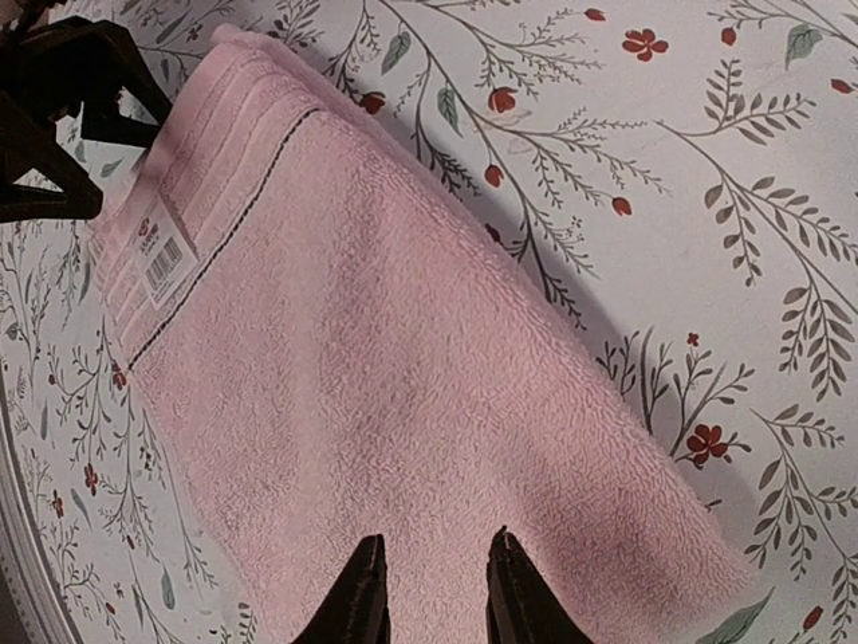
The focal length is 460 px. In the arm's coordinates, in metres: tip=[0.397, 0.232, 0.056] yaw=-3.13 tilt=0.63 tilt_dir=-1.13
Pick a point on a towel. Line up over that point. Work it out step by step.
Towel: at (353, 372)
Spot straight below the gripper: (470, 512)
Error right in the image ≈ -0.035 m
Error up in the image ≈ 0.042 m
Image right, in the arm's axes = (cos(yaw), sin(yaw)) = (cos(-3.13), sin(-3.13)) = (-1.000, -0.012)
Image up, in the arm's axes = (-sin(yaw), cos(yaw)) = (0.012, -1.000)
Move = error right × image right + error up × image up = -0.035 × (-1.000, -0.012) + 0.042 × (0.012, -1.000) = (0.036, -0.042) m
Goal = tip + move = (0.397, 0.232) + (0.036, -0.042) = (0.433, 0.190) m
Length of the move = √(0.036² + (-0.042)²) = 0.055 m
Lined up before moving (within 0.02 m)? 0.055 ≥ 0.02, so no
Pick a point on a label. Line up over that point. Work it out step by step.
Label: at (165, 255)
Spot straight below the gripper: (470, 512)
Error right in the image ≈ -0.129 m
Error up in the image ≈ 0.092 m
Image right, in the arm's axes = (cos(yaw), sin(yaw)) = (cos(-3.13), sin(-3.13)) = (-1.000, -0.012)
Image up, in the arm's axes = (-sin(yaw), cos(yaw)) = (0.012, -1.000)
Move = error right × image right + error up × image up = -0.129 × (-1.000, -0.012) + 0.092 × (0.012, -1.000) = (0.130, -0.090) m
Goal = tip + move = (0.397, 0.232) + (0.130, -0.090) = (0.527, 0.142) m
Length of the move = √(0.130² + (-0.090)²) = 0.158 m
Lined up before moving (within 0.02 m)? 0.158 ≥ 0.02, so no
